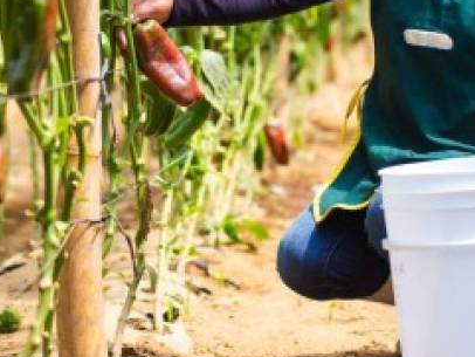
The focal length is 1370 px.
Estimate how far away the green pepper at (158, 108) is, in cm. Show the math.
Edge pixels: (150, 82), (150, 136)
Actual size ~ 8.6 cm
Size in the image = 136 - 82 = 54 px
Depth = focal length * actual size / size in the image = 1370 * 8.6 / 54 = 218.2 cm
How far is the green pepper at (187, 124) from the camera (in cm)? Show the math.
Edge pixels: (208, 100), (165, 146)
Actual size ~ 10.5 cm
Size in the image = sqrt((208 - 165)**2 + (146 - 100)**2) = 63 px
Depth = focal length * actual size / size in the image = 1370 * 10.5 / 63 = 228.3 cm
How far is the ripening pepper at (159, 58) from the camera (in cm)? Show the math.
Edge pixels: (132, 26), (198, 100)
Actual size ~ 15.1 cm
Size in the image = sqrt((198 - 132)**2 + (100 - 26)**2) = 99 px
Depth = focal length * actual size / size in the image = 1370 * 15.1 / 99 = 209.0 cm
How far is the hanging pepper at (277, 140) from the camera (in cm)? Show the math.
Edge pixels: (272, 121), (284, 165)
Actual size ~ 14.0 cm
Size in the image = sqrt((284 - 272)**2 + (165 - 121)**2) = 46 px
Depth = focal length * actual size / size in the image = 1370 * 14.0 / 46 = 417.0 cm
